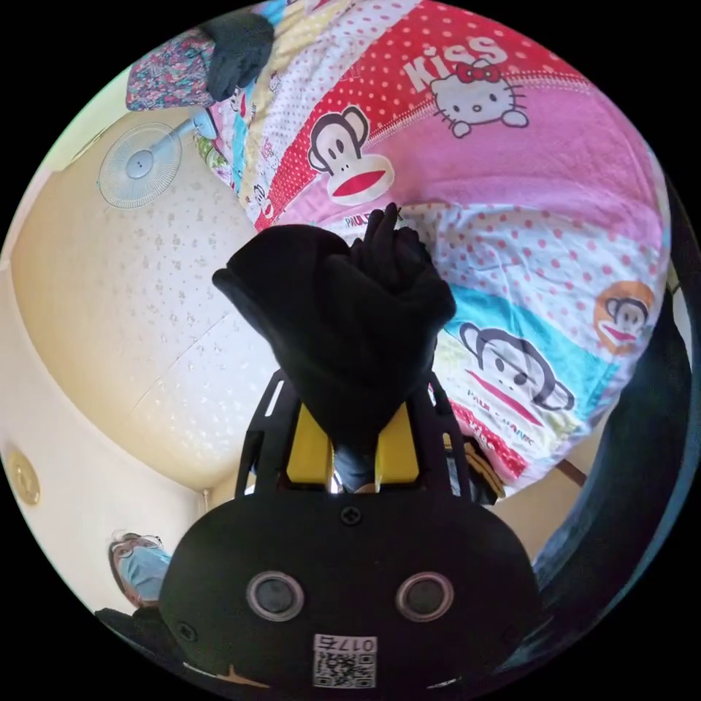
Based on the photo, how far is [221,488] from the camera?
66.48 inches

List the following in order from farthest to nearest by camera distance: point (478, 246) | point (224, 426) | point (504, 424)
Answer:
point (224, 426) → point (504, 424) → point (478, 246)

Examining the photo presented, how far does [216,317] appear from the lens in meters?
1.172

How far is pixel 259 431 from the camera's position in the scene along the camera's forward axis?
7.2 centimetres

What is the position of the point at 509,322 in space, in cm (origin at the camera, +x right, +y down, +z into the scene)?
(17.8, -3.9, 18.6)

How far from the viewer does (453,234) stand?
0.187m

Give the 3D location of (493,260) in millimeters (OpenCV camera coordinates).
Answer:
(145, -98, 164)

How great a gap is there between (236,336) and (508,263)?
4.864ft

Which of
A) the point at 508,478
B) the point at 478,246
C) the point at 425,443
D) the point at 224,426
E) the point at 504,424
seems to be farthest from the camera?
the point at 224,426

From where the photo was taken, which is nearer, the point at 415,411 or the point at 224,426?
the point at 415,411

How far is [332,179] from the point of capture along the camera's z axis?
272mm

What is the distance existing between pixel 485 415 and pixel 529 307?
0.262m

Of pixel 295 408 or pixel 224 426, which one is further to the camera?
pixel 224 426

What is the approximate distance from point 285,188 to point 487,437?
30.73 inches

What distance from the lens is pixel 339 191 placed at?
290 mm

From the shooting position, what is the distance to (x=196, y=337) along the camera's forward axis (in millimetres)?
1156

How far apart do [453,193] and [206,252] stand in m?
1.364

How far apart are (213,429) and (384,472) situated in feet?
6.416

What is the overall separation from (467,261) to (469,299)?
51 millimetres

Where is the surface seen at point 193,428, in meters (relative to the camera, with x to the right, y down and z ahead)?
(-1.336, 0.605, 1.394)

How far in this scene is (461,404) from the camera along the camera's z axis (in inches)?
16.34

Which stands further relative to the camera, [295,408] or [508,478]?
[508,478]

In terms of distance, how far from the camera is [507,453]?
1.066 feet
